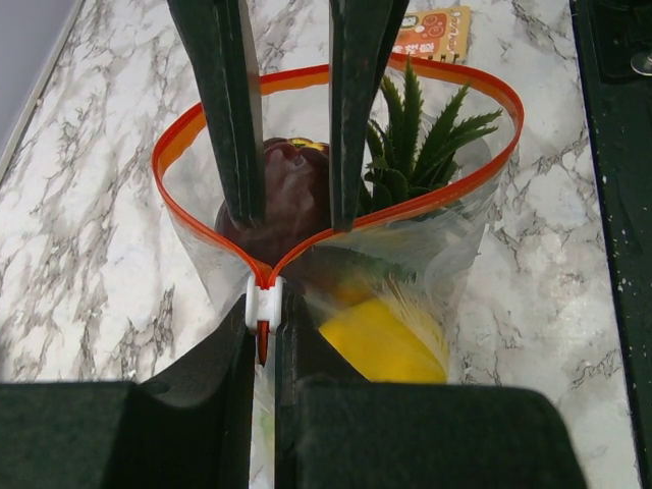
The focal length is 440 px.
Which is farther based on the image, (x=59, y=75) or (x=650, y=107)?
(x=59, y=75)

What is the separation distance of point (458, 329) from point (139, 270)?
1.054ft

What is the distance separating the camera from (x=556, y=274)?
35.0 cm

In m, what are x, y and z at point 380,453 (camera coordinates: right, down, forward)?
(0.004, 0.015, 0.031)

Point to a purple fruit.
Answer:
(288, 194)

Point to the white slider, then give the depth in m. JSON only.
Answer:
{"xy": [263, 304], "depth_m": 0.119}

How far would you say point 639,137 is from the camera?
381mm

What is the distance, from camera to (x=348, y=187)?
0.343ft

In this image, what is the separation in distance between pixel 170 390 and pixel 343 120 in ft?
0.208

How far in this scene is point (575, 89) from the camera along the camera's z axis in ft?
1.360

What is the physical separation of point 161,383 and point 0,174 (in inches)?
27.29

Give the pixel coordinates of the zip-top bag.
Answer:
(456, 234)

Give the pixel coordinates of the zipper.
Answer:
[173, 153]

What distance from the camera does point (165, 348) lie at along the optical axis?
1.338 ft

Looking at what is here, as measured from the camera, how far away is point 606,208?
0.363m

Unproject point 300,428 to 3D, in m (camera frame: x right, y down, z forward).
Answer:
(-0.002, 0.014, 0.032)

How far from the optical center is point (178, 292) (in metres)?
0.430

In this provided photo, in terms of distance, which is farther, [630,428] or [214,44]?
[630,428]

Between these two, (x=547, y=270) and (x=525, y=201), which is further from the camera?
(x=525, y=201)

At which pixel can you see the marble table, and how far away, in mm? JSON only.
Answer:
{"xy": [110, 153], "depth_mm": 546}

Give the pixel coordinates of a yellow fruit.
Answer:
(375, 341)

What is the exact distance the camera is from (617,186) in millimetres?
368

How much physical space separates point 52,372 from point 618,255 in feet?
1.710
